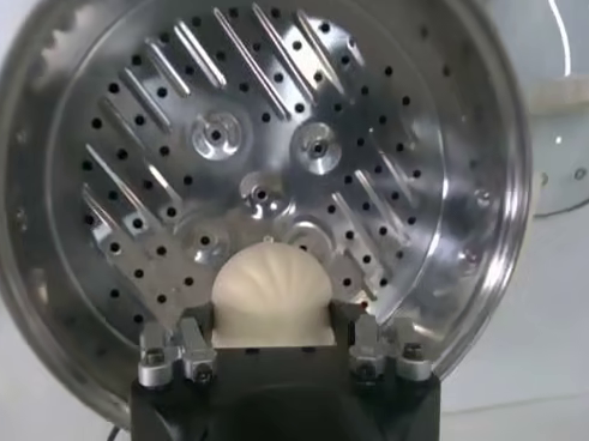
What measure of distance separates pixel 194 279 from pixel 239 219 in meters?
0.053

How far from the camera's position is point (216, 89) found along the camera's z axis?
0.852ft

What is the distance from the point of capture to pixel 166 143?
25.8cm

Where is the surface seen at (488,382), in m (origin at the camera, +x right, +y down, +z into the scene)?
(0.258, 0.217, 0.546)

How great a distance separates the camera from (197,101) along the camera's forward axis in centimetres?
25.8

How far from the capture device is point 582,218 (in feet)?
1.754

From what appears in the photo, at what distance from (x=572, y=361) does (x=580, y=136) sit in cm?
31.2

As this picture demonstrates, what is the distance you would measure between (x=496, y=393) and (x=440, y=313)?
1.197ft

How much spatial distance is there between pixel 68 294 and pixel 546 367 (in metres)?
0.605

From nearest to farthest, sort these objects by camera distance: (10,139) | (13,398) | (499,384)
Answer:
(10,139)
(13,398)
(499,384)

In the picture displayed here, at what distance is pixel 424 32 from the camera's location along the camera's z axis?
27.2cm

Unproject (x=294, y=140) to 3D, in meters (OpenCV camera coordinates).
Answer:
(-0.001, -0.055, 0.279)

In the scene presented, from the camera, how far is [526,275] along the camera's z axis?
0.533 meters

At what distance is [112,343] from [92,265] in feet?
0.178

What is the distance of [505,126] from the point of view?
0.241m

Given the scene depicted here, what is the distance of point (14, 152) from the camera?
0.188 m

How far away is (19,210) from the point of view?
200 mm

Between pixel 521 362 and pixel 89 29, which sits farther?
pixel 521 362

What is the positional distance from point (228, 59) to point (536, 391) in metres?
0.595

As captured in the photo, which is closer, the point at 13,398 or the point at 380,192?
the point at 380,192

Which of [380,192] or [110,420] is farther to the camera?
[380,192]

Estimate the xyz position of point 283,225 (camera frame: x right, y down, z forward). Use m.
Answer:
(-0.008, 0.004, 0.285)

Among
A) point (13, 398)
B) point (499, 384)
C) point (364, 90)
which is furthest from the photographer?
point (499, 384)
